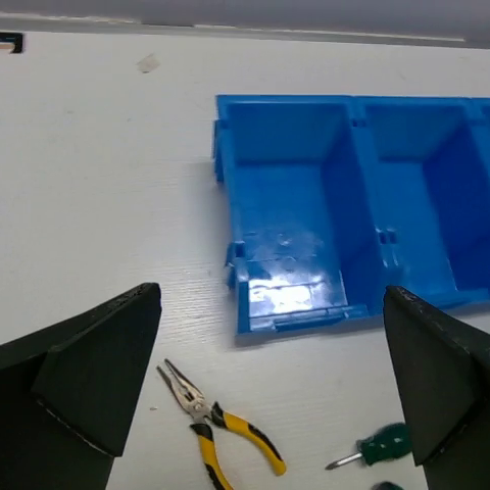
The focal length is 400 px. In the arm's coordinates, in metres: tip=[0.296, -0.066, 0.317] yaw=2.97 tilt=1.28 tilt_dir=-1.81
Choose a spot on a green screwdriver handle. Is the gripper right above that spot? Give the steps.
Green screwdriver handle: pixel (390, 443)
Going straight down, the gripper lands at: (218, 369)
Gap right in the picture ≈ 0.178 m
Gap up in the picture ≈ -0.073 m
Picture right, in the arm's axes = (cos(yaw), sin(yaw)) = (cos(2.97), sin(2.97)) = (-0.985, 0.171)
Picture up, in the arm's axes = (-sin(yaw), cos(yaw)) = (-0.171, -0.985)
Move = gap right * picture right + gap up * picture up = 0.178 * (-0.985, 0.171) + (-0.073) * (-0.171, -0.985) = (-0.163, 0.102) m
New position = tip + move = (0.296, -0.066) + (-0.163, 0.102) = (0.133, 0.036) m
Length of the move = sqrt((-0.163)^2 + 0.102^2) = 0.192 m
Lined up (within 0.02 m)? 0.192 >= 0.02, so no
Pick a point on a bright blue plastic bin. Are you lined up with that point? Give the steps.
Bright blue plastic bin: pixel (462, 201)
Going straight down, the gripper lands at: (218, 369)
Gap right in the picture ≈ 0.281 m
Gap up in the picture ≈ 0.200 m
Picture right, in the arm's axes = (cos(yaw), sin(yaw)) = (cos(2.97), sin(2.97)) = (-0.985, 0.171)
Picture up, in the arm's axes = (-sin(yaw), cos(yaw)) = (-0.171, -0.985)
Move = gap right * picture right + gap up * picture up = 0.281 * (-0.985, 0.171) + 0.200 * (-0.171, -0.985) = (-0.311, -0.149) m
New position = tip + move = (0.296, -0.066) + (-0.311, -0.149) = (-0.015, -0.215) m
Length of the move = sqrt((-0.311)^2 + (-0.149)^2) = 0.345 m
Lined up (within 0.02 m)? 0.345 >= 0.02, so no
